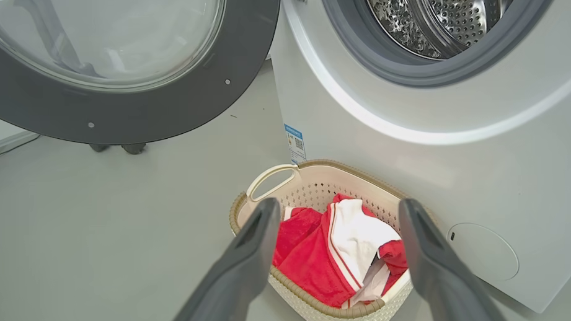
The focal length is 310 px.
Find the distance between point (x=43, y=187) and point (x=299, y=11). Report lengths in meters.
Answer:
0.817 m
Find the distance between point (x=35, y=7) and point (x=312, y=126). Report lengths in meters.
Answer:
0.403 m
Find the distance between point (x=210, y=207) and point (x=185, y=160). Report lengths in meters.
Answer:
0.241 m
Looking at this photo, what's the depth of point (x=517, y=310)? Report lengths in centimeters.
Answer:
39.6 cm
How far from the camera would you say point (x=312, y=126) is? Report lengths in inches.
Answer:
23.7 in
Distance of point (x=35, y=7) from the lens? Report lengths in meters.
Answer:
0.359 m
